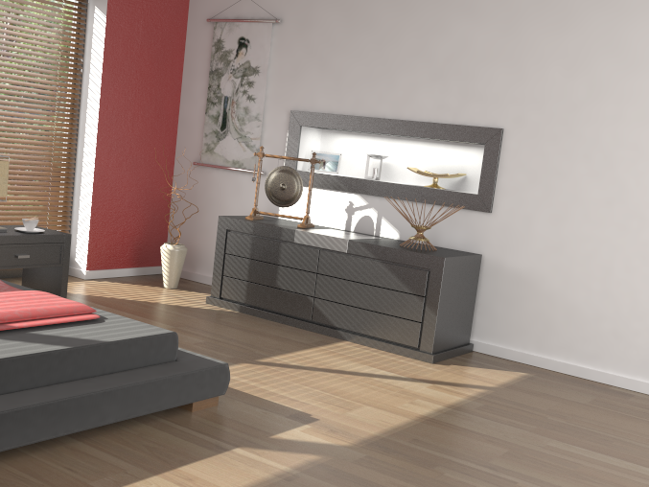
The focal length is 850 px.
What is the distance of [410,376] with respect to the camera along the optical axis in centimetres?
448

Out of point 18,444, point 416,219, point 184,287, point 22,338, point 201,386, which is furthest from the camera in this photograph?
point 184,287

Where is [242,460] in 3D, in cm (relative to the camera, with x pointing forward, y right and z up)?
(301, -29, -77)

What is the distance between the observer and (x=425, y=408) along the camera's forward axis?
12.9ft

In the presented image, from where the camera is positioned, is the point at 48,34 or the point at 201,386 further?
the point at 48,34

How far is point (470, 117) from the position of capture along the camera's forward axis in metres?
5.27

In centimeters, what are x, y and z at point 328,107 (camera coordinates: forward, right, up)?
(586, 3, 93)

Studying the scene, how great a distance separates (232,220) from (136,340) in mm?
2378

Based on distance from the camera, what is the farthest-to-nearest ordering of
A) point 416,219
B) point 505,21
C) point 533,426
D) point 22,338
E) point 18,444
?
point 416,219
point 505,21
point 533,426
point 22,338
point 18,444

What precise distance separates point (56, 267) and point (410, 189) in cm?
231

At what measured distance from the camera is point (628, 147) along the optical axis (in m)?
4.75

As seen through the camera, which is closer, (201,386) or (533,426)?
(201,386)

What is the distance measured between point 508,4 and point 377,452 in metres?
3.03

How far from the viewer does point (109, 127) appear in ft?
20.0

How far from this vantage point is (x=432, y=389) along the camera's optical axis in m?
4.27

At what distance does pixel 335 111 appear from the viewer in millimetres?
5837

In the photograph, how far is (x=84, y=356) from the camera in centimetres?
312

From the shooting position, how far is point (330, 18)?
584 cm

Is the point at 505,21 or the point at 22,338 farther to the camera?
the point at 505,21

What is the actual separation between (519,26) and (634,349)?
1984mm

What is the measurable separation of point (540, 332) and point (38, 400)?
3.16 m

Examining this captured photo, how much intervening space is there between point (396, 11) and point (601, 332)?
2.39m

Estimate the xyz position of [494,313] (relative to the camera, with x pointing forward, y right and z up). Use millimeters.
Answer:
(5212, 1036, -432)
